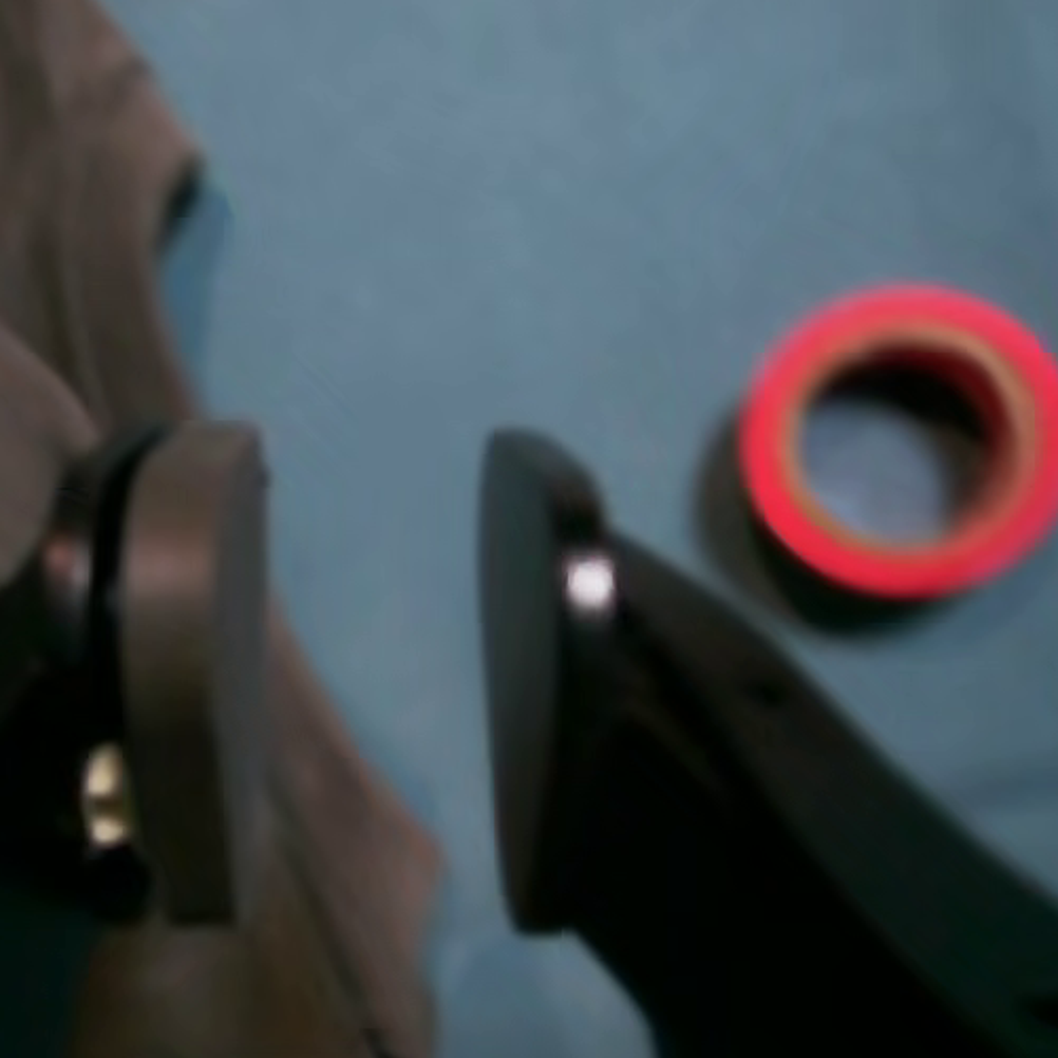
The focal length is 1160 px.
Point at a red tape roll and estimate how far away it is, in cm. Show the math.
Location: (926, 332)
Edges: (845, 587), (985, 303)
Apparent size = sqrt((985 - 845)**2 + (587 - 303)**2) = 317 px
Actual size ~ 4.8 cm
Depth = focal length * actual size / apparent size = 1160 * 4.8 / 317 = 17.6 cm
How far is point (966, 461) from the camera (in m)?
0.19
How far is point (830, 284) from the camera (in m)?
0.19
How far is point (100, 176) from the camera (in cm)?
22.0
